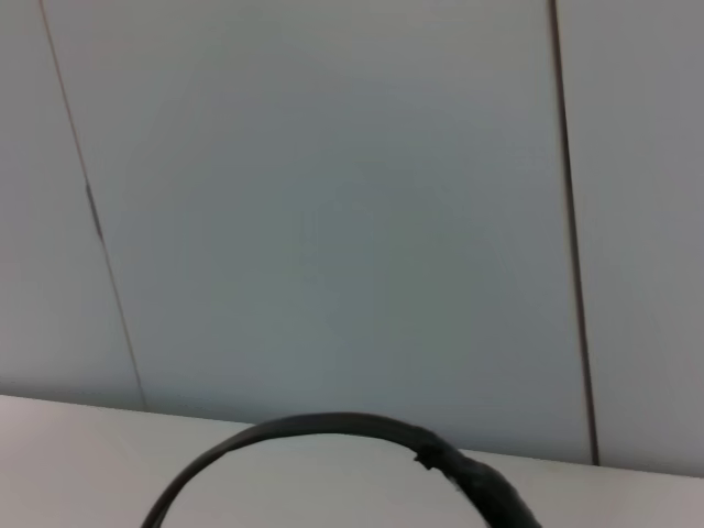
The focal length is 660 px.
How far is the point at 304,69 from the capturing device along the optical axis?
0.436 metres

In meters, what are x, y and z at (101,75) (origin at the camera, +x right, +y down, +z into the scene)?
(-0.199, -0.147, 0.519)

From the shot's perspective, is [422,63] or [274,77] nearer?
[422,63]

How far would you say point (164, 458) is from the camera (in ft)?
1.640

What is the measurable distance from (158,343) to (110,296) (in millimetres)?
62

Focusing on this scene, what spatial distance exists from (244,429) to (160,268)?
14.9 centimetres

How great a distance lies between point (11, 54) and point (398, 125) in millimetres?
353

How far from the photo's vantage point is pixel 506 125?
386 millimetres

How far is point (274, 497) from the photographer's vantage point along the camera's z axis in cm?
42.6

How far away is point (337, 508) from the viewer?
1.325 feet

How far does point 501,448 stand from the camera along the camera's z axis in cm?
45.3

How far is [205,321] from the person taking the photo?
0.548m

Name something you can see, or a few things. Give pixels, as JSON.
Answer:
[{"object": "handle", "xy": [330, 430]}]

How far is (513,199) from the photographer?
397mm

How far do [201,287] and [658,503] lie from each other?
35.5cm

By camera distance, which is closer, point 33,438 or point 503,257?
point 503,257

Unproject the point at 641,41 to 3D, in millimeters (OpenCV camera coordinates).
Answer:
(143, -113, 340)

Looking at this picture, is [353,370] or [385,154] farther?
[353,370]
